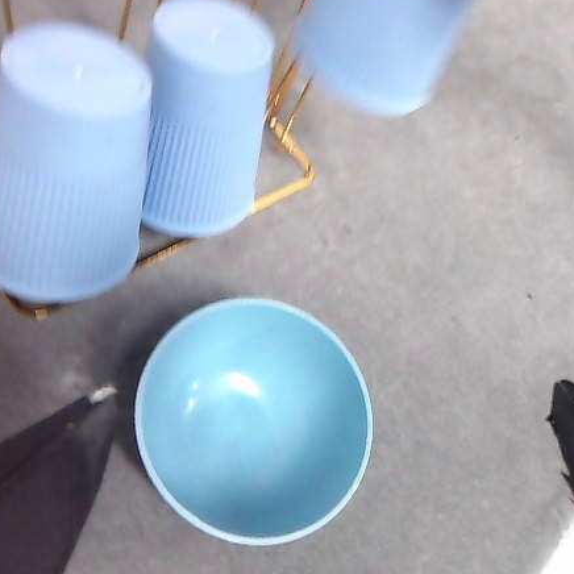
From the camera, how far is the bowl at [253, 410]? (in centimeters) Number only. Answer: 34.0
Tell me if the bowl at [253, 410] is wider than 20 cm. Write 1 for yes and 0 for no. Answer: 0
